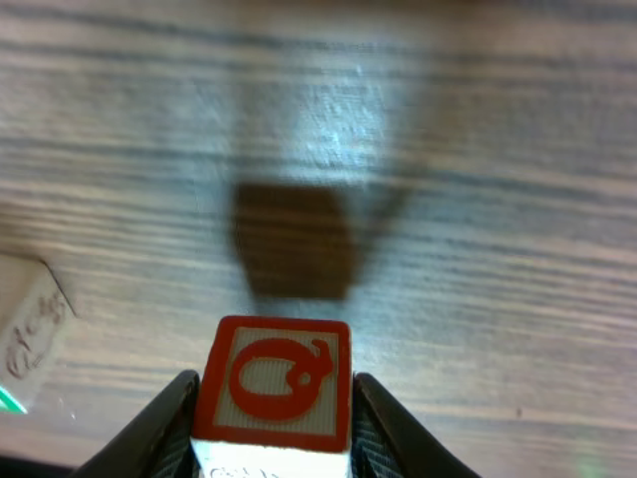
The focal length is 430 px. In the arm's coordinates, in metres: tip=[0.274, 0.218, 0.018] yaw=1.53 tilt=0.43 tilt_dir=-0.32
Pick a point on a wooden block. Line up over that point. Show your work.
Wooden block: pixel (271, 425)
Spot straight below the gripper: (286, 301)
Offset right in the picture ~ 0.002 m
Offset up in the picture ~ 0.012 m (as if seen from straight overhead; perspective puts the point's pixel below the landing spot)
Picture right, in the arm's axes = (cos(yaw), sin(yaw)) = (cos(1.53), sin(1.53)) = (0.041, 0.999)
Picture up, in the arm's axes = (-sin(yaw), cos(yaw)) = (-0.999, 0.041)
Move = offset right * picture right + offset up * picture up = 0.002 * (0.041, 0.999) + 0.012 * (-0.999, 0.041) = (-0.012, 0.002) m
Target = tip + move = (0.274, 0.218) + (-0.012, 0.002) = (0.262, 0.220) m
Distance to move = sqrt((-0.012)**2 + 0.002**2) = 0.012 m
Lined up before the move (within 0.02 m)? 0.012 < 0.02, so yes
